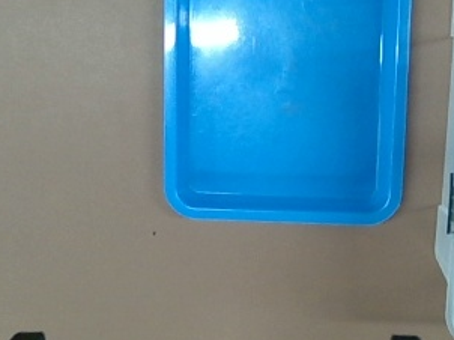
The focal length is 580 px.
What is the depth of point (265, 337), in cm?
70.4
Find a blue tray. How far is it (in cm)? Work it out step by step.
Location: (287, 44)
Endpoints: (165, 65), (408, 70)
Apparent size = sqrt((408 - 165)^2 + (70 - 65)^2) = 243 px
Actual size ≈ 26.7 cm
Depth = focal length * actual size / apparent size = 580 * 26.7 / 243 = 63.7 cm
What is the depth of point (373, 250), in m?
0.682
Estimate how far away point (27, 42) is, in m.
0.673
